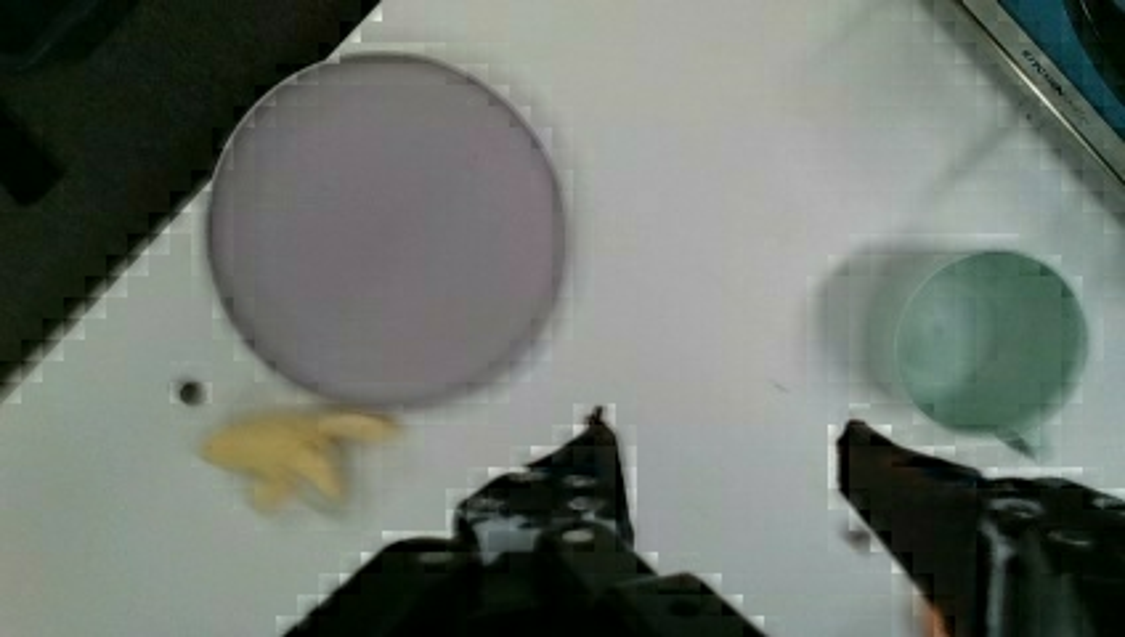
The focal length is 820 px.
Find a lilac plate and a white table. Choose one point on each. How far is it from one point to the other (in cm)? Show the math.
Lilac plate: at (386, 226), depth: about 52.3 cm
White table: at (704, 171), depth: about 56.1 cm
Offset in the image plane: about 21.4 cm
Depth offset = 56.1 - 52.3 = 3.8 cm
Total distance = sqrt(offset in the image plane^2 + depth offset^2) = sqrt(21.4^2 + 3.8^2) = 21.7 cm
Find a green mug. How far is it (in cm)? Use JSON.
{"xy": [991, 341], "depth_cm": 54.9}
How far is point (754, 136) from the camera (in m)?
0.563
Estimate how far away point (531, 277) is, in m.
0.531
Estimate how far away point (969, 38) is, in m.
0.572
